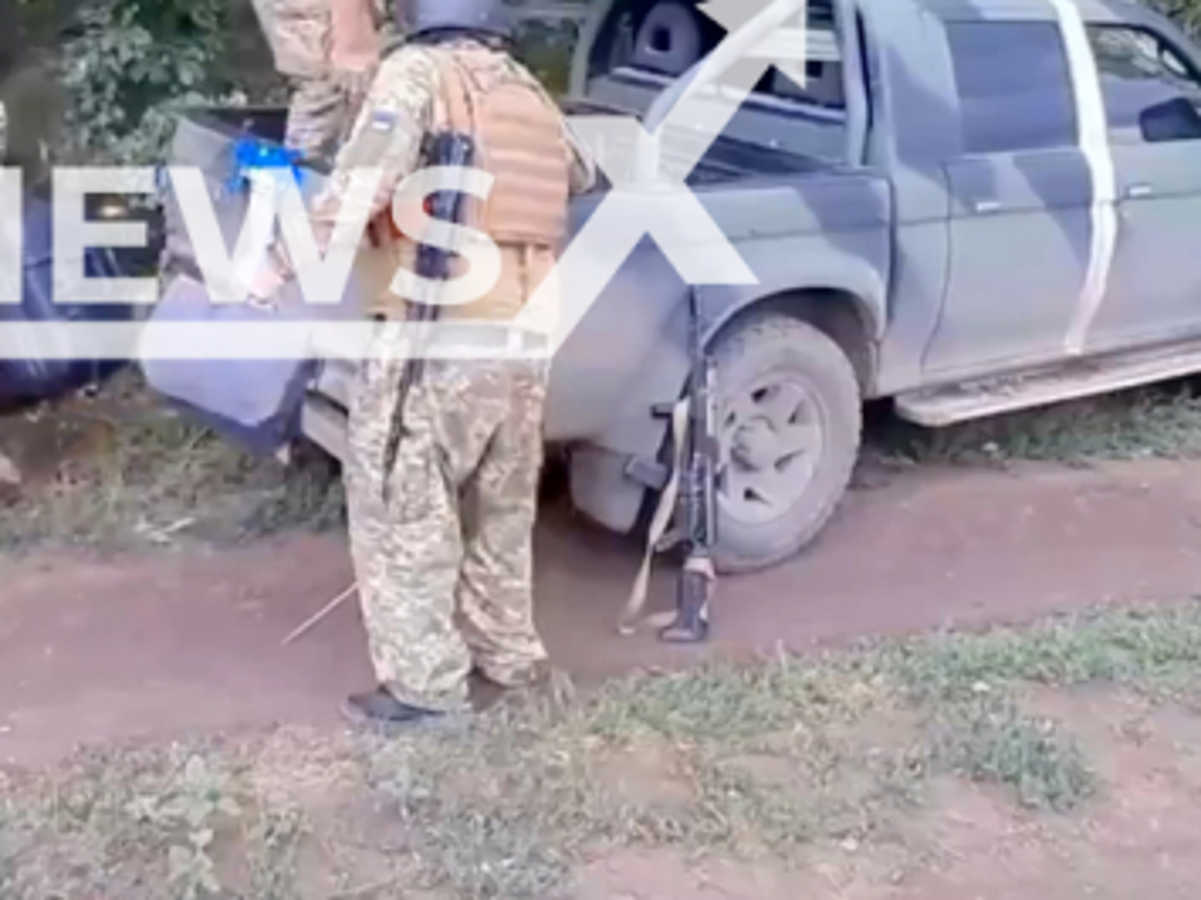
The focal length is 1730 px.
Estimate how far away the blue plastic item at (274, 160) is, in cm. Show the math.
Edge pixels: (231, 162), (312, 171)
Real span ≈ 21.4 cm
Span in the image = √((312 − 231)² + (171 − 162)²) = 81 px
Distance from the camera = focal length × real span / span in the image = 1730 × 21.4 / 81 = 457.1 cm
